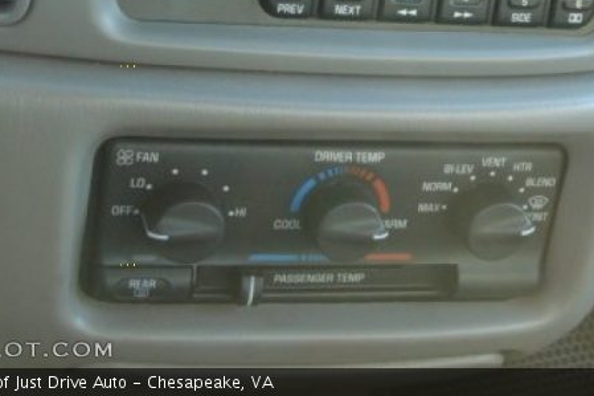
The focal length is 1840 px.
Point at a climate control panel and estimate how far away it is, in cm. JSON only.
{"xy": [319, 223], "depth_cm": 71.4}
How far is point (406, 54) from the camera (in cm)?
69.5
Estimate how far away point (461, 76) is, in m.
0.712
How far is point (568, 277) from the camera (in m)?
0.777
